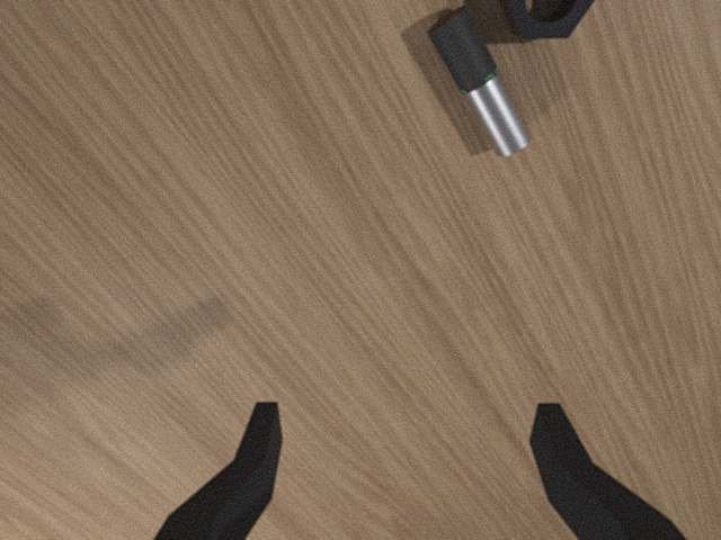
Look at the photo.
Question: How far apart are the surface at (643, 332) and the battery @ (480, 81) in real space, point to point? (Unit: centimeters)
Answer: approximately 18.8 cm

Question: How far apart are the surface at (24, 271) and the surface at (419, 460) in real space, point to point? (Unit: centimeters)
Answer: approximately 28.8 cm

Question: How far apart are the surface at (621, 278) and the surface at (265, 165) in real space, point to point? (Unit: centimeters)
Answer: approximately 20.5 cm

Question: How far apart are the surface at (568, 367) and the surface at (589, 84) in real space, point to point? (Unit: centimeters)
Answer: approximately 17.2 cm

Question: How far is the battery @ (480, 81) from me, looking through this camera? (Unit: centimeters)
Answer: approximately 21.5 cm

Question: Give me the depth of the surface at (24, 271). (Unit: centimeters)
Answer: approximately 29.8 cm

